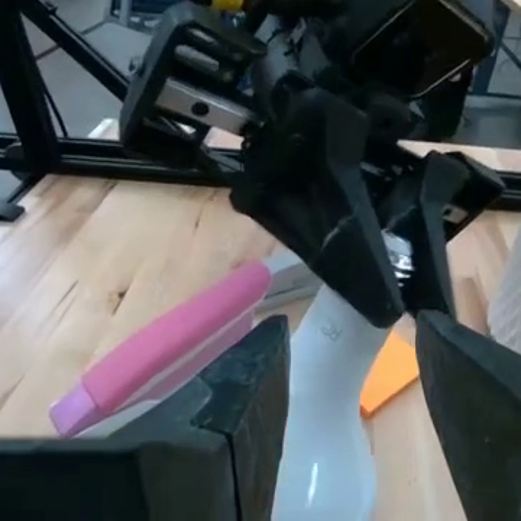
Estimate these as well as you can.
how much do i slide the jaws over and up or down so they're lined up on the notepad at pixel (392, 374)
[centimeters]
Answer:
right: 5 centimeters; down: 17 centimeters
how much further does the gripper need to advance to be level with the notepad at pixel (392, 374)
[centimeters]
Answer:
24 centimeters
